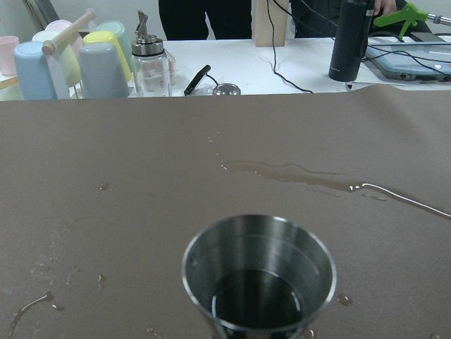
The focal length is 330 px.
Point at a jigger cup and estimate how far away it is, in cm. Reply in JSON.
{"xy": [258, 275], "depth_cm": 19.8}
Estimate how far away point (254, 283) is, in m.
0.197
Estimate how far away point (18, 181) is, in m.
0.334
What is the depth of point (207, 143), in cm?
39.4
